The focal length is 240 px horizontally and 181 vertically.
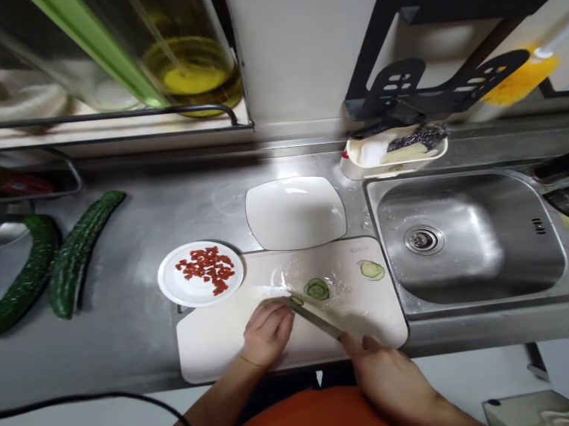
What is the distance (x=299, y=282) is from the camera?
422mm

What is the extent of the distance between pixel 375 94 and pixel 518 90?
0.647 feet

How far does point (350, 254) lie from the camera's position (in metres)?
0.43

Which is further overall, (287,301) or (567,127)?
(567,127)

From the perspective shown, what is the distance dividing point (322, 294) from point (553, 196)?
395 mm

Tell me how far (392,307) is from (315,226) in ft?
0.77

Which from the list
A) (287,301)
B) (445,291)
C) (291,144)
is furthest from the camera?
(445,291)

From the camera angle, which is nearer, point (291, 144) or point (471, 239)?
point (291, 144)

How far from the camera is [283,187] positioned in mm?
448

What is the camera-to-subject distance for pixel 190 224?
1.618ft

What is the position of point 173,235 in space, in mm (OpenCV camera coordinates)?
(-219, 61, 491)

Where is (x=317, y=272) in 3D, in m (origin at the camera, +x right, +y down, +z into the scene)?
(0.063, 0.146, 0.429)

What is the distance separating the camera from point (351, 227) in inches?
17.72

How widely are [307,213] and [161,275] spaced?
0.974ft

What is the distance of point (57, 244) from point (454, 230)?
910 mm

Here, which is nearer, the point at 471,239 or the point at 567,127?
the point at 567,127

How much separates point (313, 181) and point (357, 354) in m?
0.35

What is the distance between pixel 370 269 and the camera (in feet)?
1.38

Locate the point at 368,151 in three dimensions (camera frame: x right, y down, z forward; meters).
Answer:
(0.153, -0.146, 0.427)

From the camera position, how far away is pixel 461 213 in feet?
2.05

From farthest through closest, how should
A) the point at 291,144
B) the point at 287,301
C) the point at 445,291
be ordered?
the point at 445,291
the point at 291,144
the point at 287,301

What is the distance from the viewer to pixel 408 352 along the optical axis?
416 millimetres

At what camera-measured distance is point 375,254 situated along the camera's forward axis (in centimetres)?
42.9
